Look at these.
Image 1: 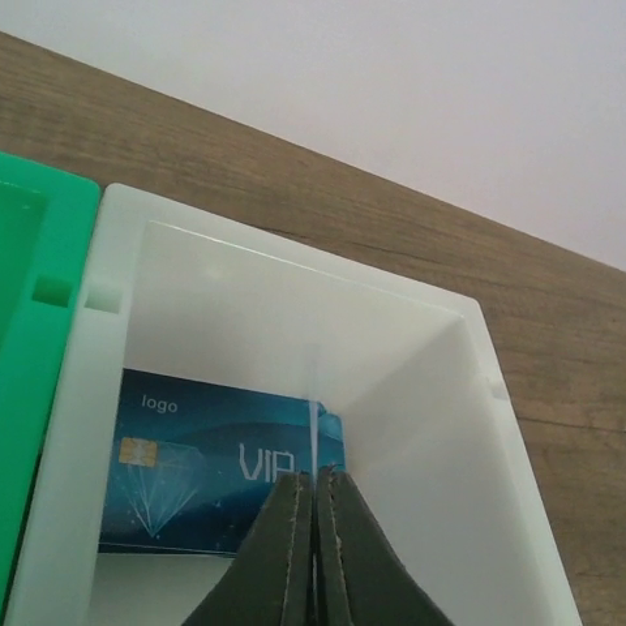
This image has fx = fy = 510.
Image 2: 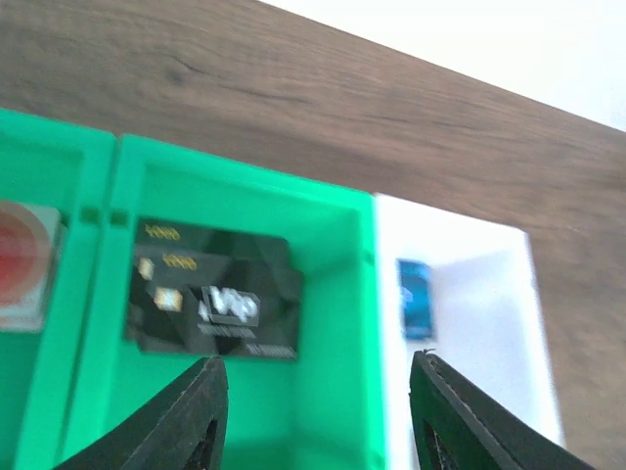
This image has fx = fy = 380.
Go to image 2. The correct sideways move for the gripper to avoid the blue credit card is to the left.
